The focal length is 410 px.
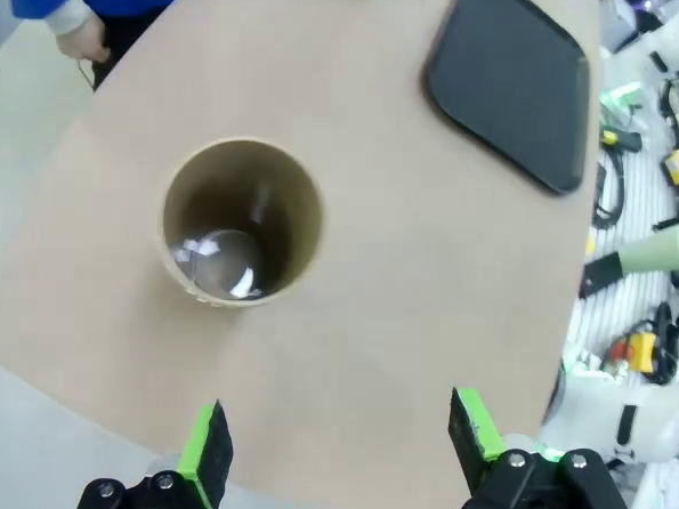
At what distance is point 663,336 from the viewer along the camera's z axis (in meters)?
0.663

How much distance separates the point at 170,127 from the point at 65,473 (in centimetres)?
113.1

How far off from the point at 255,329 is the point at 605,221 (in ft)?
2.366

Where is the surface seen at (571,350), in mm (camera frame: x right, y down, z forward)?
(397, 162, 620)

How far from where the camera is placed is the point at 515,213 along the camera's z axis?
1.490 ft

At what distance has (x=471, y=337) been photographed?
405 mm

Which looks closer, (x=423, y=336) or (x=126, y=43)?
(x=423, y=336)

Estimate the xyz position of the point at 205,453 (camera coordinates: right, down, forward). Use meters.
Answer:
(-0.037, 0.055, 0.102)

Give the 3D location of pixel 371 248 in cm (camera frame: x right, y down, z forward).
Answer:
(3.0, -0.6, 38.5)

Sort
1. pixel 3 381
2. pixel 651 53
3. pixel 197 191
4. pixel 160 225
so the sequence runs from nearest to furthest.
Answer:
pixel 160 225, pixel 197 191, pixel 651 53, pixel 3 381

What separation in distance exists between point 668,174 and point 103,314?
1.253 metres

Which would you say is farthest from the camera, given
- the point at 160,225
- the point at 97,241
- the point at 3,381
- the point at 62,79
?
the point at 62,79

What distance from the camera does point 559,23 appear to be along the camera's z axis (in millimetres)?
594

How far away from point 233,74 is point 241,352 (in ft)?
0.862

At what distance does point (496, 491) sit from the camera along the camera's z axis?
0.083 meters

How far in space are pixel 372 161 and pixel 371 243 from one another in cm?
8.4

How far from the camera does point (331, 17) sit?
42.6 cm

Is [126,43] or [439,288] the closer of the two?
[439,288]

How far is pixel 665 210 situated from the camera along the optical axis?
32.71 inches

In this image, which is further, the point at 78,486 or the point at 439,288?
the point at 78,486

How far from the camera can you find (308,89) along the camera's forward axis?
15.61 inches

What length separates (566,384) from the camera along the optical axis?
0.562 metres

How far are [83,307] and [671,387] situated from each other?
66.9 centimetres
